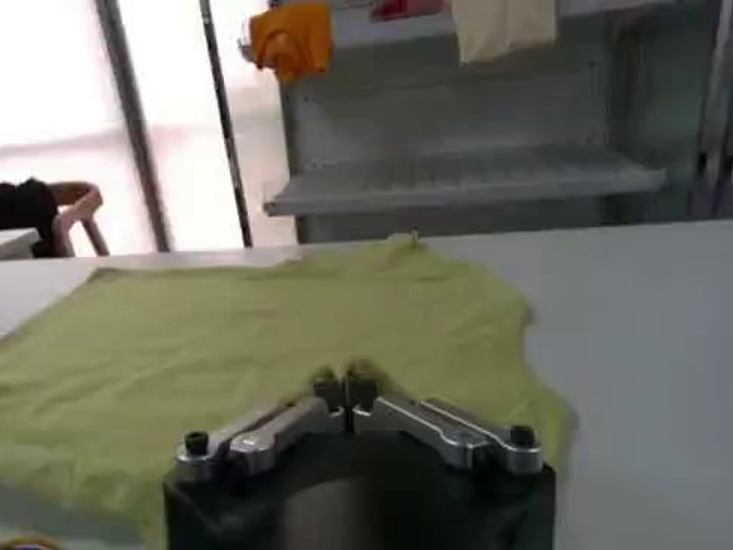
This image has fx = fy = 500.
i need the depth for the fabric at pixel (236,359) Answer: 40.1 cm
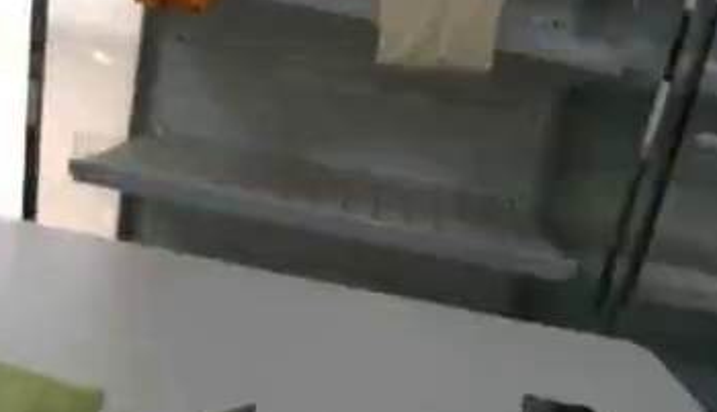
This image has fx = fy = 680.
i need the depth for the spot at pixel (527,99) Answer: 147.5 cm
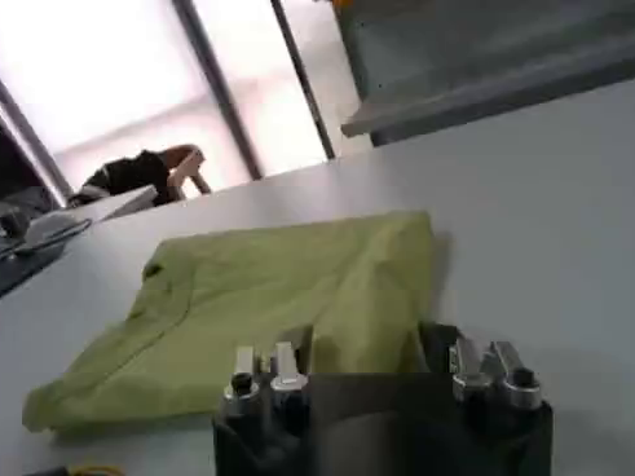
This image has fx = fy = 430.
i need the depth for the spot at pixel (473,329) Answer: 22.3 cm
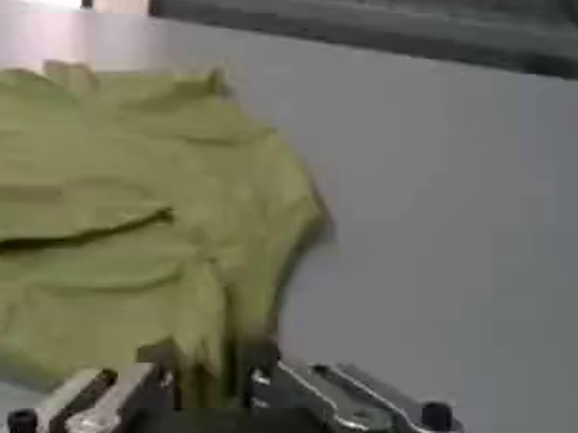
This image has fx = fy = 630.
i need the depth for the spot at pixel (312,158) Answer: 43.3 cm
